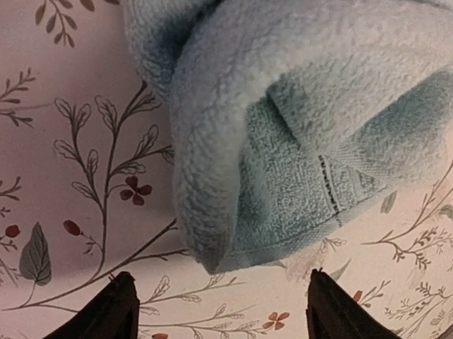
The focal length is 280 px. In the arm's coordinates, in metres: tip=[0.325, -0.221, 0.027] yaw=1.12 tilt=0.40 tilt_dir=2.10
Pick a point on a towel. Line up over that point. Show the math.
Towel: pixel (313, 74)
Going straight down, the gripper lands at: (210, 255)
Offset right in the picture ≈ 0.029 m
Offset up in the picture ≈ 0.075 m
Picture right, in the arm's axes = (cos(yaw), sin(yaw)) = (cos(1.12), sin(1.12)) = (0.436, 0.900)
Picture up, in the arm's axes = (-sin(yaw), cos(yaw)) = (-0.900, 0.436)
Move = offset right × picture right + offset up × picture up = 0.029 × (0.436, 0.900) + 0.075 × (-0.900, 0.436) = (-0.055, 0.059) m
New position = tip + move = (0.325, -0.221) + (-0.055, 0.059) = (0.270, -0.162) m
Distance to move = √((-0.055)² + 0.059²) = 0.081 m
Lined up before moving (within 0.02 m)? 0.081 ≥ 0.02, so no
